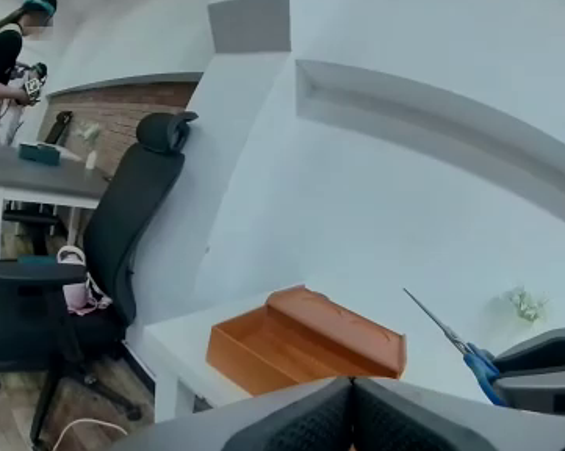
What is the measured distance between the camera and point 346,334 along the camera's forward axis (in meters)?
0.353

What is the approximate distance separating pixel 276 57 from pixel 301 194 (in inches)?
21.05

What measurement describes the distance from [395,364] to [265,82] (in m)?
0.942

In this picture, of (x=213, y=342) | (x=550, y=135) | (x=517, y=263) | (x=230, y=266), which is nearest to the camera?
(x=213, y=342)

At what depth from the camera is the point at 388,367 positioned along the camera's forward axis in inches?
11.03

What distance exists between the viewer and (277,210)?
963mm

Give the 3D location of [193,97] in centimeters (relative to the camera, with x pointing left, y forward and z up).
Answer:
(40.7, 102.7, 55.9)

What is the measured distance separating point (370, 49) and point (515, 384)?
96.3 centimetres

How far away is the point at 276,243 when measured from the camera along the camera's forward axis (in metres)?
0.948

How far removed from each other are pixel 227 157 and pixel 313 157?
1.038 ft

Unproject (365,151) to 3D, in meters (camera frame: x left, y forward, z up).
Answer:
(-0.291, 0.827, 0.281)

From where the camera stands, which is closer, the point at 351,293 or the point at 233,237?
the point at 351,293

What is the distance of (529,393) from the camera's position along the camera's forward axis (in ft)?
0.275

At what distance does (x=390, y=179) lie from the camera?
2.526 ft

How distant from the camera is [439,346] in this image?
609mm

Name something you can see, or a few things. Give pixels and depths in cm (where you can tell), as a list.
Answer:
- scissors (451, 342)
- box (304, 345): 36.3 cm

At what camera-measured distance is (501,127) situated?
541 mm

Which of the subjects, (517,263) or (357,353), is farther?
(517,263)
